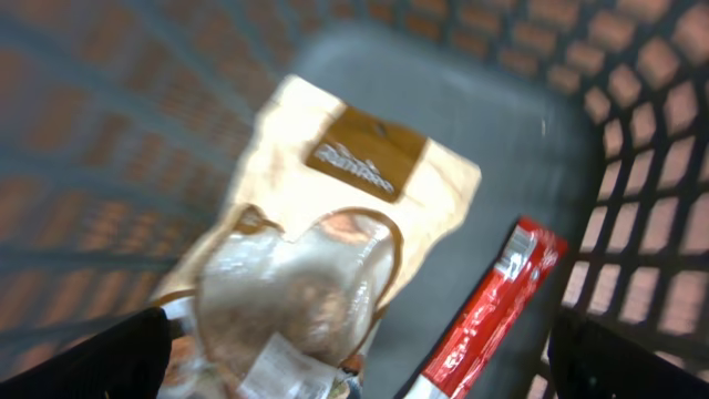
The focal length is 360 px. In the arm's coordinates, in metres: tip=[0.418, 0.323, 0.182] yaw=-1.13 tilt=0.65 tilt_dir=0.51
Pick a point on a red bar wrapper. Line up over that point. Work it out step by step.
Red bar wrapper: at (533, 253)
Where the gripper would land: (363, 295)
Offset right in the image ≈ 0.113 m
Offset up in the image ≈ 0.028 m
Image right, in the arm's axes = (cos(yaw), sin(yaw)) = (cos(-1.13), sin(-1.13)) = (0.427, -0.904)
Image up, in the arm's axes = (-sin(yaw), cos(yaw)) = (0.904, 0.427)
Move = offset right · image right + offset up · image up = 0.113 · (0.427, -0.904) + 0.028 · (0.904, 0.427) = (0.074, -0.090) m
Target = tip + move = (0.418, 0.323) + (0.074, -0.090) = (0.492, 0.233) m
Distance to move = √(0.074² + (-0.090)²) = 0.117 m
Lined up before the move (within 0.02 m)? 0.117 ≥ 0.02, so no
